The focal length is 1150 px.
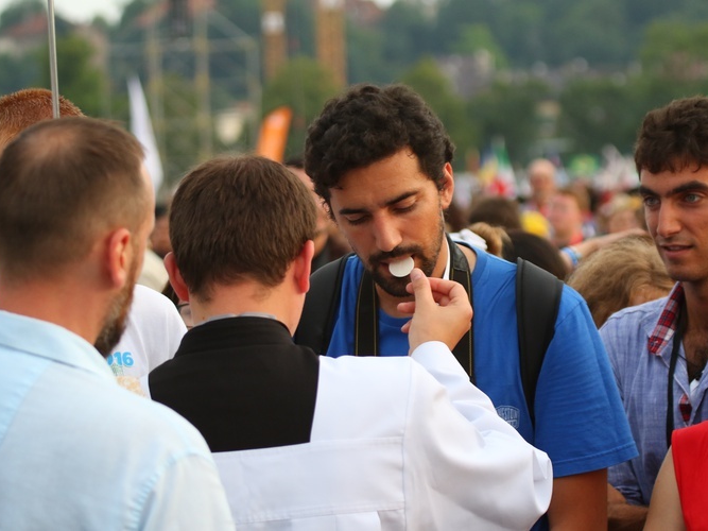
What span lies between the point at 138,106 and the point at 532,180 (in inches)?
271

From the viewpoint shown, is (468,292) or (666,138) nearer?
(468,292)

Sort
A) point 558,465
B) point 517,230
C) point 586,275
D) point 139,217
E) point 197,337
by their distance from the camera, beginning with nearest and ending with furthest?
point 139,217 → point 197,337 → point 558,465 → point 586,275 → point 517,230

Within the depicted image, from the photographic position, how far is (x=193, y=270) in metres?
2.44

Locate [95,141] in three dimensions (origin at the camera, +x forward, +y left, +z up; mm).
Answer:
(1956, 439, 210)

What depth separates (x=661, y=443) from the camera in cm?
357

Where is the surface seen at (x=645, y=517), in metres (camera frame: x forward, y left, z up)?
(3.43, -0.87, -0.75)

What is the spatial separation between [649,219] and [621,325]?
40 centimetres

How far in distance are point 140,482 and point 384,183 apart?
1.51 m

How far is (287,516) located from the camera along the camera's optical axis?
7.58 feet

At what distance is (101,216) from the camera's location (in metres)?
1.93

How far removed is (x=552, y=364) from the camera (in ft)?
9.58

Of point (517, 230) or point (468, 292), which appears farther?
point (517, 230)

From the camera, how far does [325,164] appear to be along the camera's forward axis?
3.16m

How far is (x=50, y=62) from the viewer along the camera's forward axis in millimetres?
2864

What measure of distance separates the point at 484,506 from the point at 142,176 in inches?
39.3

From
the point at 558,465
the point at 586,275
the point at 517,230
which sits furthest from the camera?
the point at 517,230

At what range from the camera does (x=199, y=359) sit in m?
2.37

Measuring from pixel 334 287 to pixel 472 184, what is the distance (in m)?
37.8

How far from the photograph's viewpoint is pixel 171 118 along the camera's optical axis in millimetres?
76881

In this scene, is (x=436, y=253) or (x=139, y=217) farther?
(x=436, y=253)

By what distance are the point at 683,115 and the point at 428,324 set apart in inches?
63.7

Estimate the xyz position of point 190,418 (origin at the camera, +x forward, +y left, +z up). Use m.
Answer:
(2.33, 0.33, -0.31)
